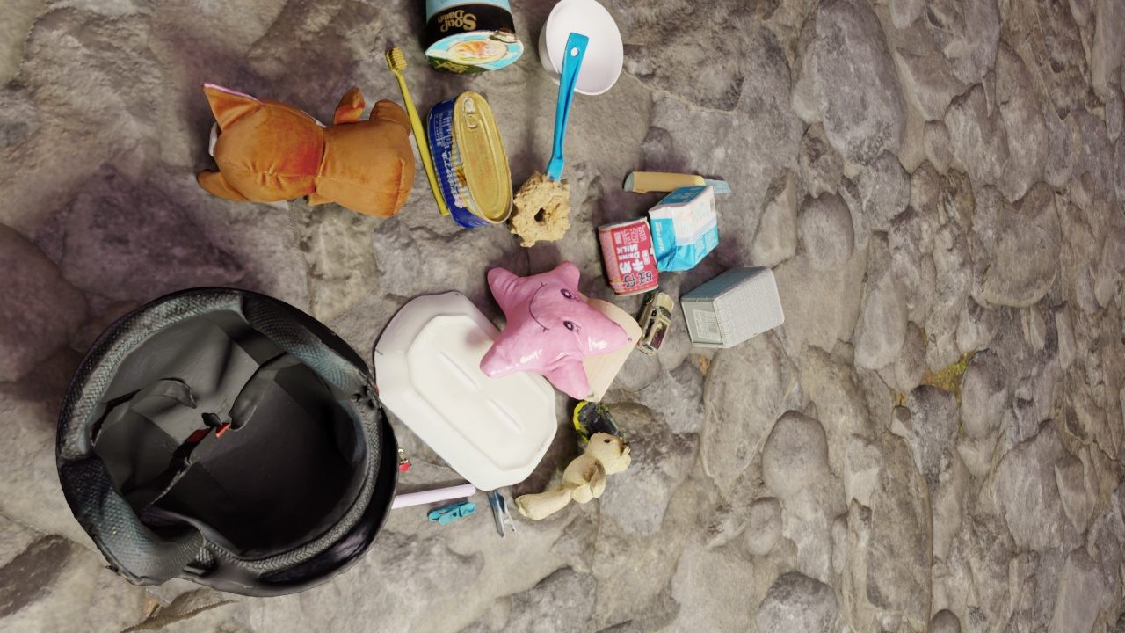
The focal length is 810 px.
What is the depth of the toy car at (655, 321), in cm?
110.5
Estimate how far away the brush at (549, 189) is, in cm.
95.9
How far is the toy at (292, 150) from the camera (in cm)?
78.0
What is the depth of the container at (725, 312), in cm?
115.7
